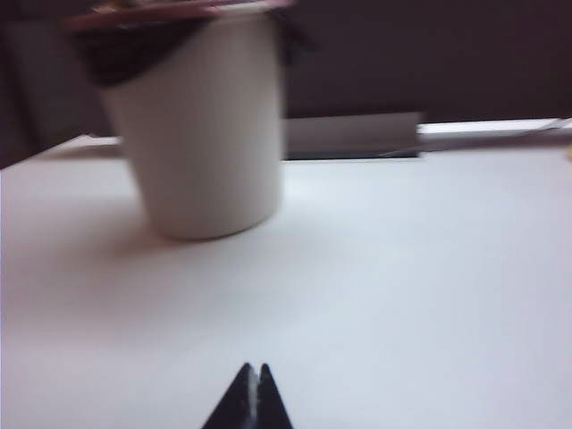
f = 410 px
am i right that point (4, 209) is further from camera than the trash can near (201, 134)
yes
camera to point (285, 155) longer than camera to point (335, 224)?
yes
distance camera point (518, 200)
The range from the camera to point (518, 200) is 50 cm.
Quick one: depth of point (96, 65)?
Along the camera's viewing axis, point (96, 65) is 40 cm out.
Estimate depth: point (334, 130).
The range from the camera to point (334, 130) is 78 cm.
